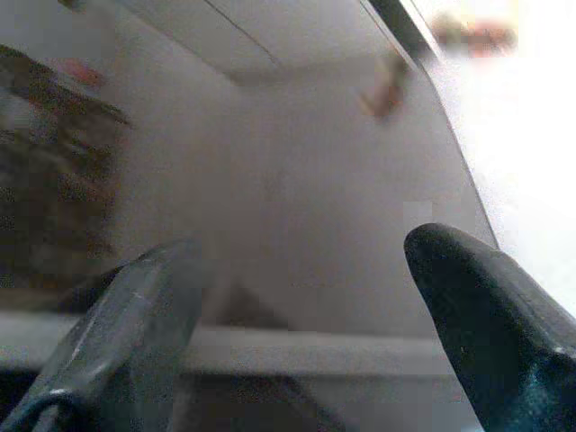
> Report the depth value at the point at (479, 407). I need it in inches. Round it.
3 inches.
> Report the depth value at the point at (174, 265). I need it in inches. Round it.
3 inches.
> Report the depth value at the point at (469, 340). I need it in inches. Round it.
3 inches.
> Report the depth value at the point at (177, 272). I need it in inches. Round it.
3 inches.
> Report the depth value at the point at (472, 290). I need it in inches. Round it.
3 inches.
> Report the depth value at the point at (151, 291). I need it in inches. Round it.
3 inches.
